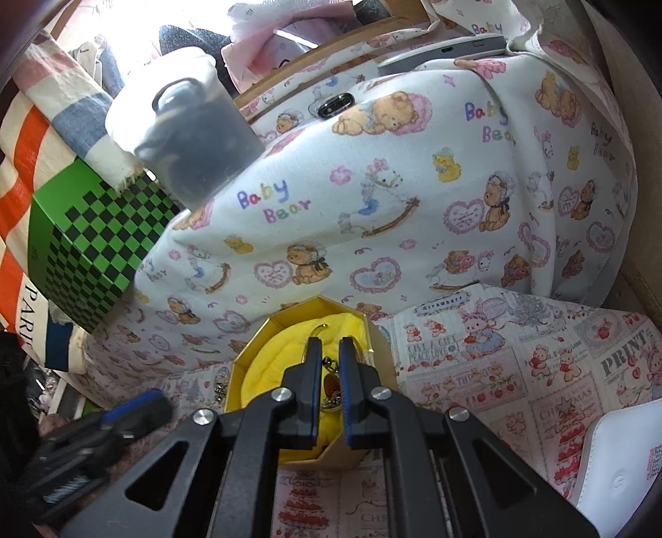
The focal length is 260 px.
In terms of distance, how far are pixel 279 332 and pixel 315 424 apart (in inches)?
5.54

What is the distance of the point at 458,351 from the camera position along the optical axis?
0.471ft

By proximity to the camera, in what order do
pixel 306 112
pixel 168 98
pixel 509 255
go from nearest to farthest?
pixel 168 98 → pixel 509 255 → pixel 306 112

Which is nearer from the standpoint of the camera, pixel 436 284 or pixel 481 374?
pixel 481 374

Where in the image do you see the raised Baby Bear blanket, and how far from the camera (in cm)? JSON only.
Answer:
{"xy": [413, 186], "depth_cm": 11.9}

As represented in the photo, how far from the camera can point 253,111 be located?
18.6 centimetres

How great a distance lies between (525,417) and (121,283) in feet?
0.98

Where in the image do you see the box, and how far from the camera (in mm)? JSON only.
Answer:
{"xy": [245, 363], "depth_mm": 190}

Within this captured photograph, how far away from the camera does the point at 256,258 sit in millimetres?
164

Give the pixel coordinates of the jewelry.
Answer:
(331, 385)

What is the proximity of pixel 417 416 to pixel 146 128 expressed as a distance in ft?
0.67

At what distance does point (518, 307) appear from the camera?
0.14m

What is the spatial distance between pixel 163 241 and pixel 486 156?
21.9 centimetres

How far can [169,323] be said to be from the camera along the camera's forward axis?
220 millimetres

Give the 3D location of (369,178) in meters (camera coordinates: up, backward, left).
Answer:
(0.050, -0.117, -0.020)

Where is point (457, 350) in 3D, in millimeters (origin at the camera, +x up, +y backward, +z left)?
(-46, -144, -83)

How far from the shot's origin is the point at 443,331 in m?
0.16

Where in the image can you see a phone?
(442, 51)

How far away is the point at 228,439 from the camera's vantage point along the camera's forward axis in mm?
63

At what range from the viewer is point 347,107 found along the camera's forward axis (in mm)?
107

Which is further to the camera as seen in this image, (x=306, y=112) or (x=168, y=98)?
(x=306, y=112)
